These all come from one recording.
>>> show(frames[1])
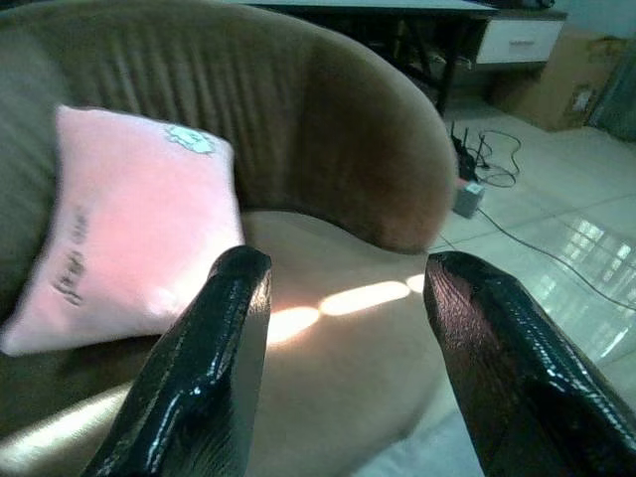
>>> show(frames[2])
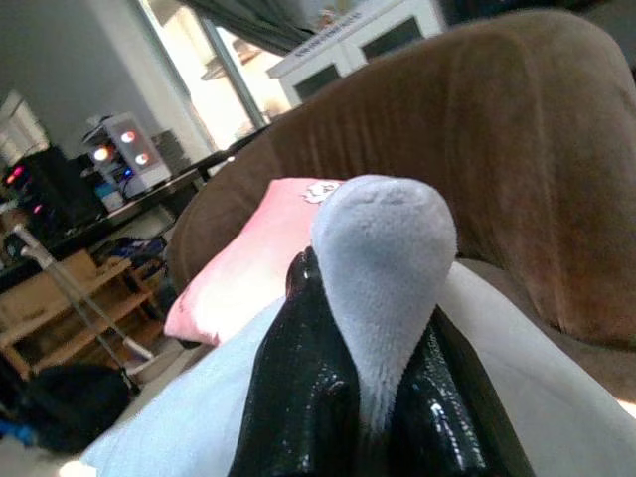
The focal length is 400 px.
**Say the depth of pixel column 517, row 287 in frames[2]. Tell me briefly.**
Approximately 51.2 cm.

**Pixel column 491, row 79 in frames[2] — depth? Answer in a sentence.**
It's 50.3 cm away.

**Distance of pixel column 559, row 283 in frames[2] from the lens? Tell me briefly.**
Close to 40.1 cm.

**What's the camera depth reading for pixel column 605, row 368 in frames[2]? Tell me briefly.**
Looks like 38.4 cm.

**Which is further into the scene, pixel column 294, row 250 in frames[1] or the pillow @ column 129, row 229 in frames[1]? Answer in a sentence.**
Pixel column 294, row 250 in frames[1] is the farther one.

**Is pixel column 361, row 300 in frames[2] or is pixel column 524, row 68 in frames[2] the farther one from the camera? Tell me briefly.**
Probably pixel column 524, row 68 in frames[2].

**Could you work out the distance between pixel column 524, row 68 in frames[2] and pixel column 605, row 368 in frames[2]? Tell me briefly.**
32.5 cm

